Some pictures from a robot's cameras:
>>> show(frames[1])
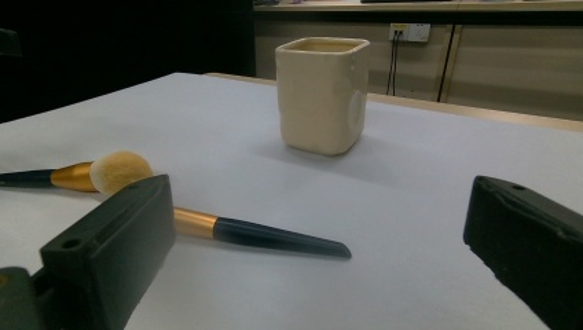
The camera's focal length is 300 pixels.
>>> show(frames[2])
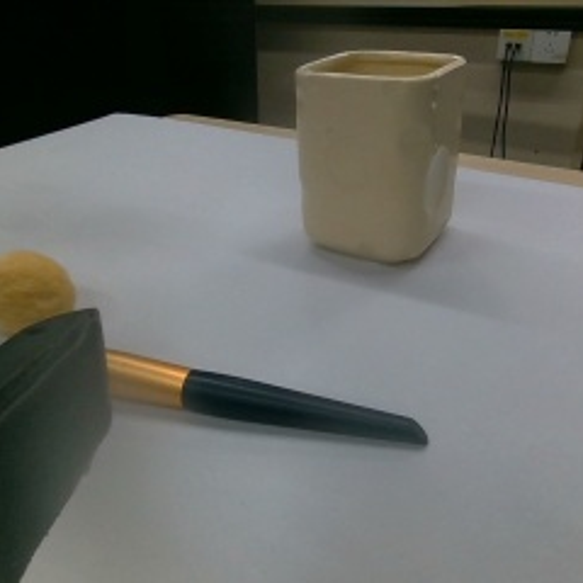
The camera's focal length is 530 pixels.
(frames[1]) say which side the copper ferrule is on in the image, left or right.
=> Left
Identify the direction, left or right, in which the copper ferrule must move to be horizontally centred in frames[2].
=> Right
